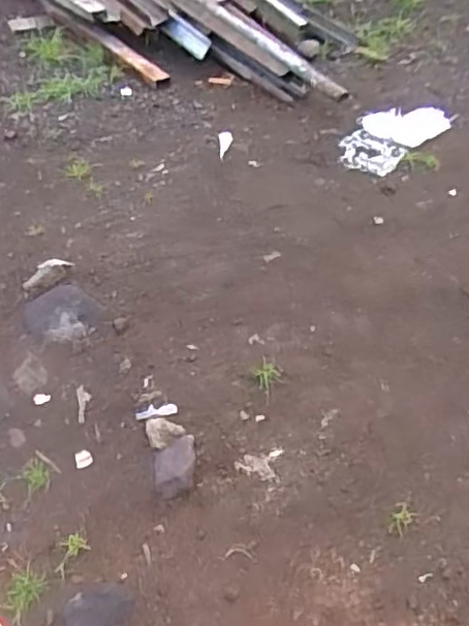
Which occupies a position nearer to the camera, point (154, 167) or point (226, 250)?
point (226, 250)

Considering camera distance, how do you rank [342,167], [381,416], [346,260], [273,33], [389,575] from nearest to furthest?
[389,575]
[381,416]
[346,260]
[342,167]
[273,33]

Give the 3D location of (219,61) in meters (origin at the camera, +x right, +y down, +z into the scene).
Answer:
(-0.060, -0.974, 2.357)

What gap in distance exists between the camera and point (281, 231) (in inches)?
69.32

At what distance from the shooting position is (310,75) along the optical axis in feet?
7.07

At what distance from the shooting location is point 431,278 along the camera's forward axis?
1.65m

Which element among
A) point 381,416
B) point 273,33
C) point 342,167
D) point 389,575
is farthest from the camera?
point 273,33

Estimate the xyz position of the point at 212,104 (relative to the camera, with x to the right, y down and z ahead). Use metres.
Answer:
(-0.085, -0.780, 2.274)

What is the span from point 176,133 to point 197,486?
134.9 cm

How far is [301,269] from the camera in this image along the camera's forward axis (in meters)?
1.67

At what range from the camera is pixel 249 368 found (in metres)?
1.49

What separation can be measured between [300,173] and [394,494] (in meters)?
1.07

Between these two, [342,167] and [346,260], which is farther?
[342,167]

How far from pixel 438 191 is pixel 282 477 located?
102.5 cm

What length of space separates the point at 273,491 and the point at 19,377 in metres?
0.70

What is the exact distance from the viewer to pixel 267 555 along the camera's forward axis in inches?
49.53

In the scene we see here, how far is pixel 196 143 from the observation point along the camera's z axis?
2.10 meters

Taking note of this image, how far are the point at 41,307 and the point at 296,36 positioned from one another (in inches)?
60.04

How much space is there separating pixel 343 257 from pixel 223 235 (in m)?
0.35

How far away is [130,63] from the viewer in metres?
2.44

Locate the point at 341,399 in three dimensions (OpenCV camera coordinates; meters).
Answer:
(0.258, 0.209, 1.453)

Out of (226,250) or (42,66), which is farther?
(42,66)

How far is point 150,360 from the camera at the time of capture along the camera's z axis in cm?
154.0
